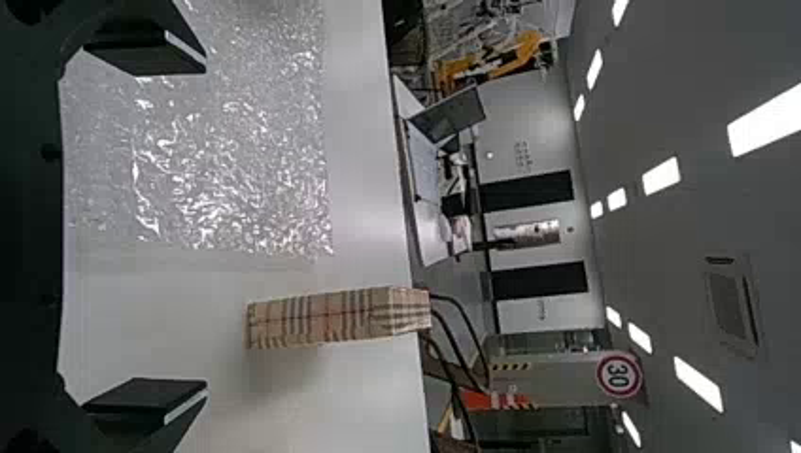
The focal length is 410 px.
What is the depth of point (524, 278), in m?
9.405
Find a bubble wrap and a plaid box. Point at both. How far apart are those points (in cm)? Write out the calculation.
Bubble wrap: at (195, 157), depth: about 24.9 cm
Plaid box: at (376, 312), depth: about 25.0 cm
Offset in the image plane: about 14.6 cm
Depth offset = 25.0 - 24.9 = 0.1 cm
Straight-line distance = sqrt(offset in the image plane^2 + depth offset^2) = sqrt(14.6^2 + 0.1^2) = 14.6 cm
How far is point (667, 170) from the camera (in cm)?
453.2
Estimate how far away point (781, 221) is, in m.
2.780
